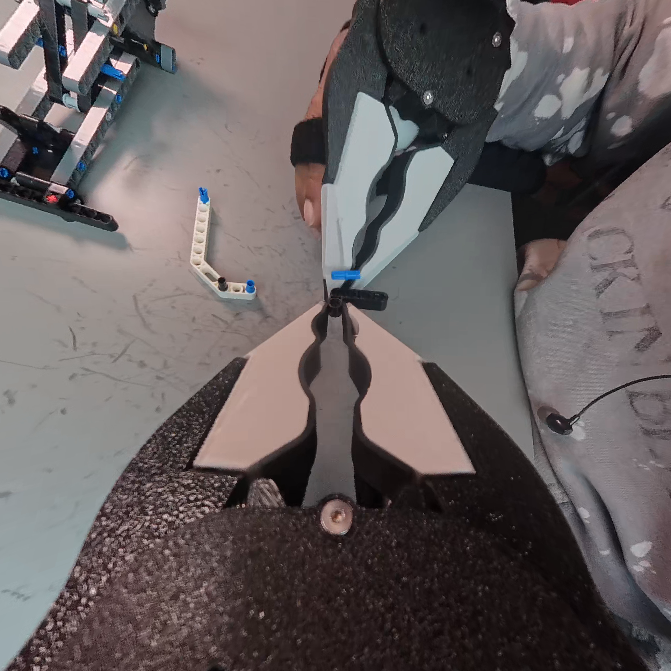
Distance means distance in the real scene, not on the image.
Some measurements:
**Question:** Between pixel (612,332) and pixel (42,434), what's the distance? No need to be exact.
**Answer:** Around 34 cm.

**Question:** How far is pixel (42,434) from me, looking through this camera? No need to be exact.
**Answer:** Around 13 cm.

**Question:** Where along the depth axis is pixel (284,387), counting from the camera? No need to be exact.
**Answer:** Around 9 cm.

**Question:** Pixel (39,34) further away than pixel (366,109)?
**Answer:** Yes.

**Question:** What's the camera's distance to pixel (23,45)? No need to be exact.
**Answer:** Around 15 cm.

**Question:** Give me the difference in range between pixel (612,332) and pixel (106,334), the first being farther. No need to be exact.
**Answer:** Around 4 cm.

